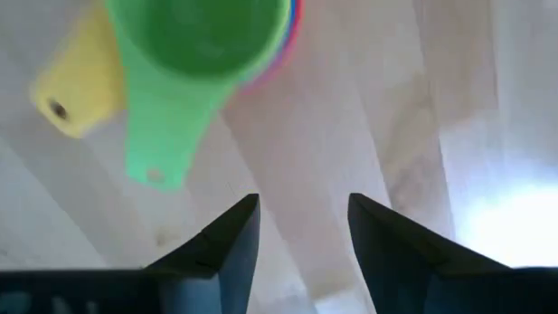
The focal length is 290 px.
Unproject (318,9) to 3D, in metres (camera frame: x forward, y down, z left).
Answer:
(0.172, -0.087, -0.024)

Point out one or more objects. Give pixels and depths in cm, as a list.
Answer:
- yellow handle (72, 91): 13.2 cm

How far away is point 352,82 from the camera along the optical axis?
189mm

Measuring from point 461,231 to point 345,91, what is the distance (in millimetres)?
156

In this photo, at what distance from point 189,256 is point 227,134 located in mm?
141

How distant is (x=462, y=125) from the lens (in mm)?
204

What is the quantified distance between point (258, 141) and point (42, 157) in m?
0.14

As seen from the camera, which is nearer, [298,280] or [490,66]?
[490,66]

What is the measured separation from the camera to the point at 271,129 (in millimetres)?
197

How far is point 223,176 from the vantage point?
0.679ft

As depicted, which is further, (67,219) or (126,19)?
(67,219)

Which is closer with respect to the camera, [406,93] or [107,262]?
[406,93]

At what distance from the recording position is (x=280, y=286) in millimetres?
247

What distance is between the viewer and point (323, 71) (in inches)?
7.29

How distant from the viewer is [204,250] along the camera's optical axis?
0.209 feet

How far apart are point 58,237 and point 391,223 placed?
242 mm

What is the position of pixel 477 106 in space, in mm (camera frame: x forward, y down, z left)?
(199, -35, -137)

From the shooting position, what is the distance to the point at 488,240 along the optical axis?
243 millimetres
